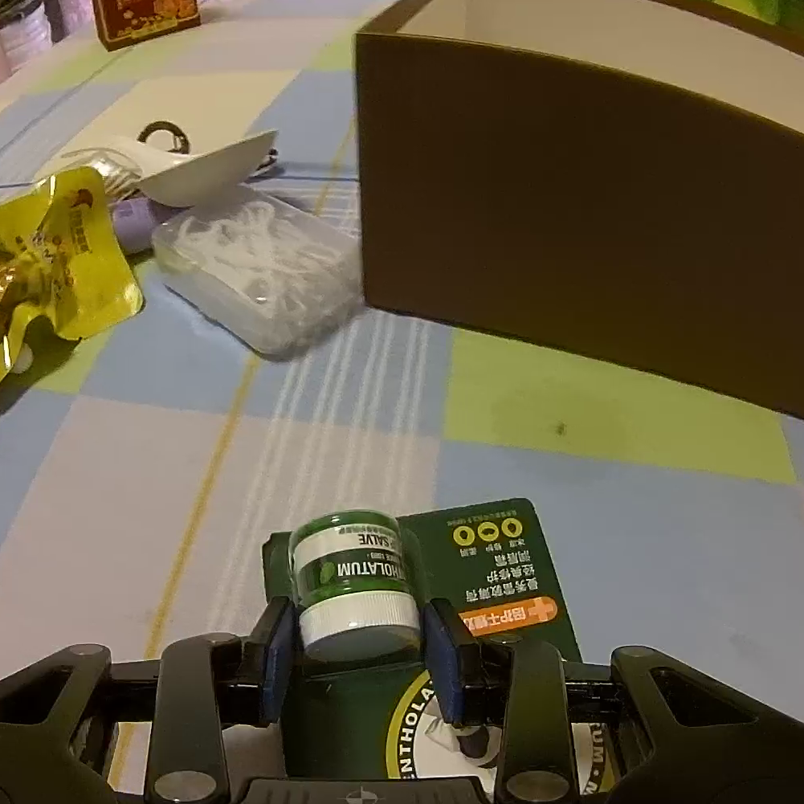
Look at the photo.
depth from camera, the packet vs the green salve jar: farther
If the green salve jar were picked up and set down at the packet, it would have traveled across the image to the left.
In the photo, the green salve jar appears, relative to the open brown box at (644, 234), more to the left.
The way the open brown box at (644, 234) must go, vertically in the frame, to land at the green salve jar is down.
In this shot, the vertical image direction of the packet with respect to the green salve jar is up.
